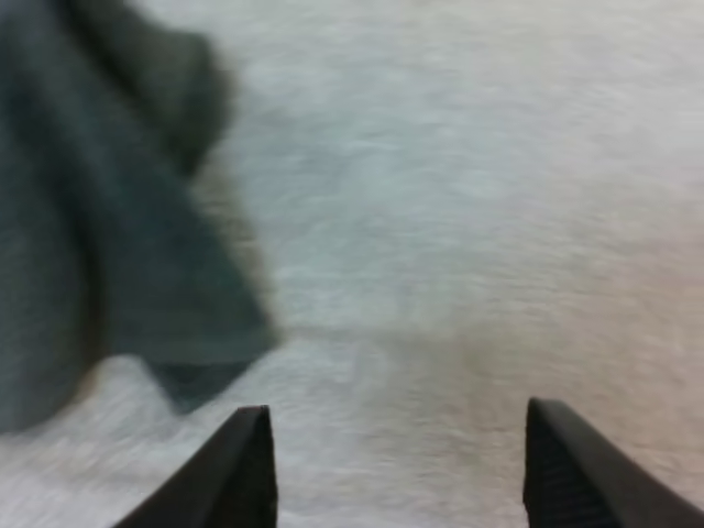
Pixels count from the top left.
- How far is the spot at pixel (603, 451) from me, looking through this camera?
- 0.114 metres
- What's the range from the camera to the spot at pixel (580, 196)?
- 0.319 metres
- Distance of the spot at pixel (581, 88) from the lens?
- 0.328 metres
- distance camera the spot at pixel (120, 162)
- 0.325 metres
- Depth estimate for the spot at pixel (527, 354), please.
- 0.307 metres
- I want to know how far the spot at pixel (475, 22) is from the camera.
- 0.335 metres
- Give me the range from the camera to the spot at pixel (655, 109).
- 0.325 metres
